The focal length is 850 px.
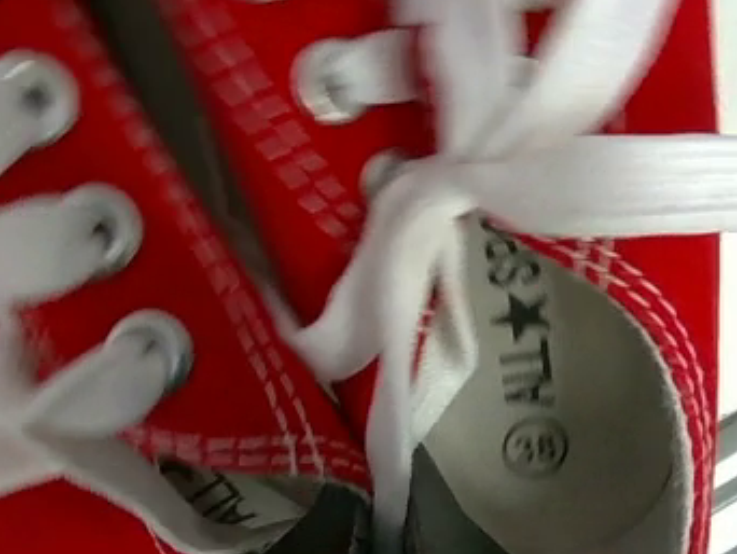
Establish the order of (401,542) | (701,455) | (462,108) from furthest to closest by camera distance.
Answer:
(701,455) → (462,108) → (401,542)

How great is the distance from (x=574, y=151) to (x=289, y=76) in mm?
41

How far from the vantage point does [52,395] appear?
12.8cm

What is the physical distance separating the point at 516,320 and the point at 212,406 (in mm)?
51

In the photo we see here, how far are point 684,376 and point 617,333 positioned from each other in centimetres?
1.3

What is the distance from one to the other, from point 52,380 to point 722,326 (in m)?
0.160

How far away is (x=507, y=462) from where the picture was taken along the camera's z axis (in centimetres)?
14.6

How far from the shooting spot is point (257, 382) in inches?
4.98

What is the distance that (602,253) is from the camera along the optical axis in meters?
0.126

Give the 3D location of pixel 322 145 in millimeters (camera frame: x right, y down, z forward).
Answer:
(-6, -18, 122)

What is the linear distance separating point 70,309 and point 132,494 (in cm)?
3.0

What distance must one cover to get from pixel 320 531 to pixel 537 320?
0.190 feet

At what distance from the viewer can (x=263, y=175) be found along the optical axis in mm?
124

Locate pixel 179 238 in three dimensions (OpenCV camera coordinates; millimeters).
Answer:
(-27, -5, 126)

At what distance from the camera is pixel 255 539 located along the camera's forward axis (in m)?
0.137

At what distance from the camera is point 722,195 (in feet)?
0.381

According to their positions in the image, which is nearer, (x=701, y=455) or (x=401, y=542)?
(x=401, y=542)

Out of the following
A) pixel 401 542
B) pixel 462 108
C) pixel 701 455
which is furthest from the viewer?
pixel 701 455

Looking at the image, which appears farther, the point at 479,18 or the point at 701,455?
the point at 701,455

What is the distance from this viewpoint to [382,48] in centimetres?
12.0

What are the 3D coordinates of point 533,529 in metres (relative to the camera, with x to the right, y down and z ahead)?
(0.030, 0.045, 0.147)

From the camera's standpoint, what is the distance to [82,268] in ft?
0.413
